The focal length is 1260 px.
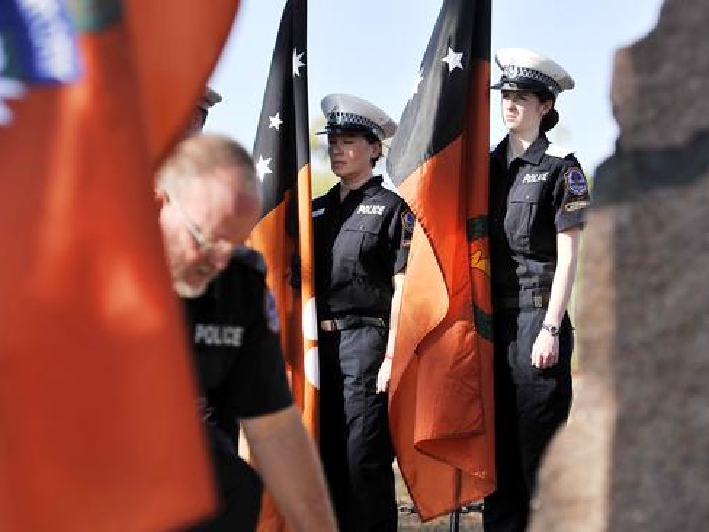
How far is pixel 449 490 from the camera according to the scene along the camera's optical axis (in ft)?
18.1

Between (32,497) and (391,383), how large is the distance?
154 inches

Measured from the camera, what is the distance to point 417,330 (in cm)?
537

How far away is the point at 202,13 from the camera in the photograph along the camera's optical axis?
1928 mm

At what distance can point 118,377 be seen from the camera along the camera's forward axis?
5.09 ft

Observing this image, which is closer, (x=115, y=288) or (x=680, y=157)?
(x=115, y=288)

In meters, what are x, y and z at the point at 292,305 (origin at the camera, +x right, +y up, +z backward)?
(-0.28, -0.18, -5.69)

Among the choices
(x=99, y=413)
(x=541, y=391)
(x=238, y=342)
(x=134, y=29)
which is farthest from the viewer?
(x=541, y=391)

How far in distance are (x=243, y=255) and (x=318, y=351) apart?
121 inches

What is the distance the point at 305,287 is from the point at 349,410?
0.58 m

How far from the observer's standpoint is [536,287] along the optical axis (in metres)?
5.31

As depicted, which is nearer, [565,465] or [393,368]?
[565,465]

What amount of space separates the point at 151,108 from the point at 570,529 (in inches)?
36.0

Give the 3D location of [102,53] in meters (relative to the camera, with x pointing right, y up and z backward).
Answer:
(-0.32, 0.27, -1.60)

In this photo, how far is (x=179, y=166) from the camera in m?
2.37

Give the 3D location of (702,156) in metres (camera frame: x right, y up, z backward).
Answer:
(0.53, 0.17, -1.91)

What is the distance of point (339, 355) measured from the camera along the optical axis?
5.65 meters

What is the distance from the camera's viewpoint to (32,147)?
1.58 meters

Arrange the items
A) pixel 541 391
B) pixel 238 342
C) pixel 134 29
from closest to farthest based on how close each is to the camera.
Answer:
pixel 134 29 → pixel 238 342 → pixel 541 391

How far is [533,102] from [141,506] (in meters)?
4.27

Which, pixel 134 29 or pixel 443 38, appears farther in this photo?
pixel 443 38

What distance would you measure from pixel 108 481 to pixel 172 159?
0.97m

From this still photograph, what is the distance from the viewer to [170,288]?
1.61 m
